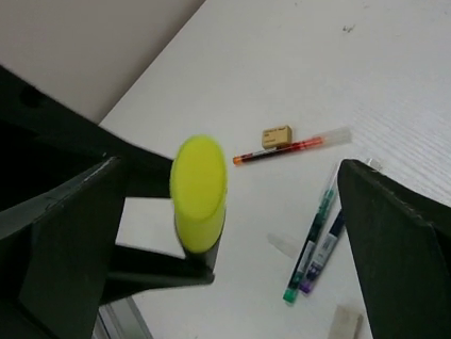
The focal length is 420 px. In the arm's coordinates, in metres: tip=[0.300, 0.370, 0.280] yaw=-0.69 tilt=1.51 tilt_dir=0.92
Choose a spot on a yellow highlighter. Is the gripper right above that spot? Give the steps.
Yellow highlighter: pixel (199, 166)
Going straight down, the gripper lands at: (404, 310)
Offset right in the image ≈ 0.008 m, ignoring height (the point only appears left of the landing spot because of the viewpoint)
Offset up in the image ≈ -0.016 m, ignoring height (the point only appears above the landing spot because of the viewpoint)
Image right, in the arm's axes = (cos(yaw), sin(yaw)) = (cos(-0.69), sin(-0.69)) = (0.771, -0.637)
Image up, in the arm's axes = (-sin(yaw), cos(yaw)) = (0.637, 0.771)
Move = offset right × image right + offset up × image up = 0.008 × (0.771, -0.637) + (-0.016) × (0.637, 0.771) = (-0.004, -0.017) m
Target = tip + move = (0.300, 0.370) + (-0.004, -0.017) = (0.296, 0.353) m
Length of the move = √((-0.004)² + (-0.017)²) = 0.017 m
Lined up (within 0.02 m)? 0.017 < 0.02, so yes
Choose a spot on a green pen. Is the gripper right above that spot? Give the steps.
Green pen: pixel (327, 195)
Going straight down, the gripper lands at: (404, 310)
Offset right in the image ≈ -0.047 m
Offset up in the image ≈ 0.109 m
Image right, in the arm's axes = (cos(yaw), sin(yaw)) = (cos(-0.69), sin(-0.69)) = (0.771, -0.637)
Image up, in the arm's axes = (-sin(yaw), cos(yaw)) = (0.637, 0.771)
Move = offset right × image right + offset up × image up = -0.047 × (0.771, -0.637) + 0.109 × (0.637, 0.771) = (0.033, 0.114) m
Target = tip + move = (0.300, 0.370) + (0.033, 0.114) = (0.333, 0.484) m
Length of the move = √(0.033² + 0.114²) = 0.119 m
Lined up (within 0.02 m)? 0.119 ≥ 0.02, so no
